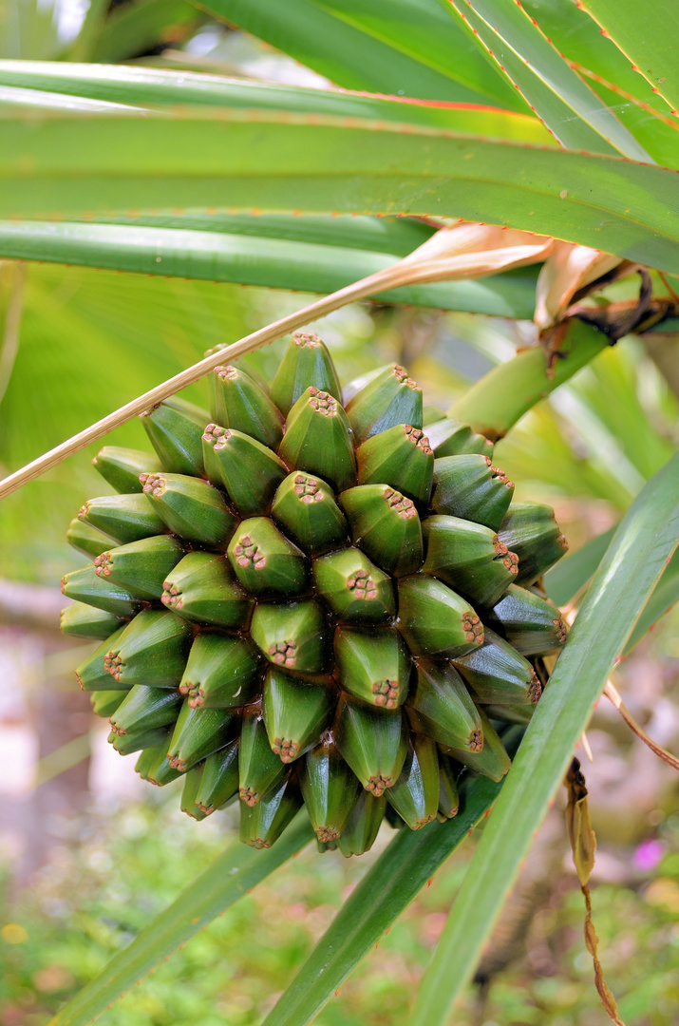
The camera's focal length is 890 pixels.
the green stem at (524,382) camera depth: 0.304m.
